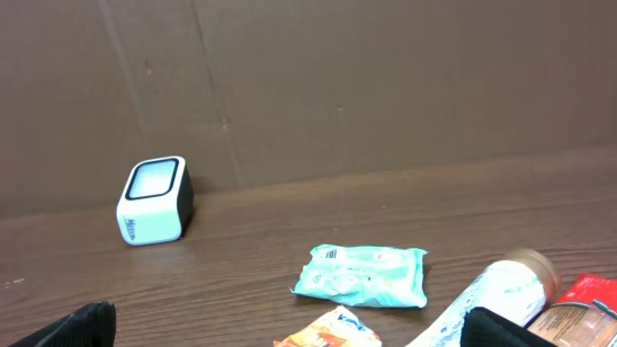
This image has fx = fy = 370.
Question: How long is the teal packet near 360,276 from one end to the other?
Answer: around 11.7 centimeters

